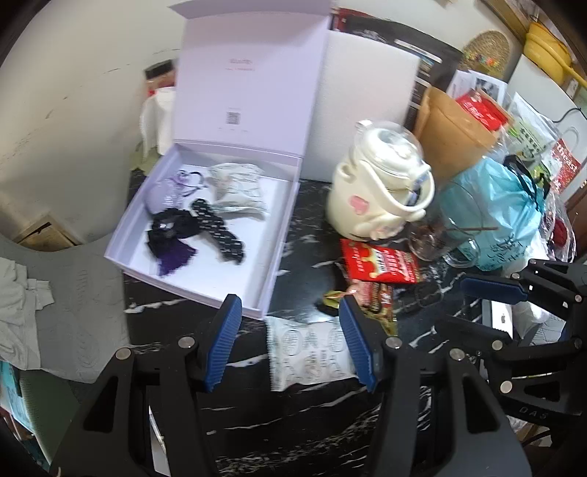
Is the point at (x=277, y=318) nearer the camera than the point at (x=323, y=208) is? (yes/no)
yes

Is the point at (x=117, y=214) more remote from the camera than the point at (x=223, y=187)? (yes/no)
yes

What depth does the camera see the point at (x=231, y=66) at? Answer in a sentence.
From the look of it, the point at (x=231, y=66) is 10.6 in from the camera.

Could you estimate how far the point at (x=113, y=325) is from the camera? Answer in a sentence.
The depth of the point at (x=113, y=325) is 20.0 in.

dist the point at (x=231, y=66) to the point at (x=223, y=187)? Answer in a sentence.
The Euclidean distance from the point at (x=231, y=66) to the point at (x=223, y=187) measures 7.9 in.

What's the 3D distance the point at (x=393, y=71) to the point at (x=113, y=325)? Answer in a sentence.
As the crow flies, the point at (x=393, y=71) to the point at (x=113, y=325) is 36.1 in.

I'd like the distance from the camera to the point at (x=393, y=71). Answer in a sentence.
The picture puts the point at (x=393, y=71) at a depth of 9.3 in.

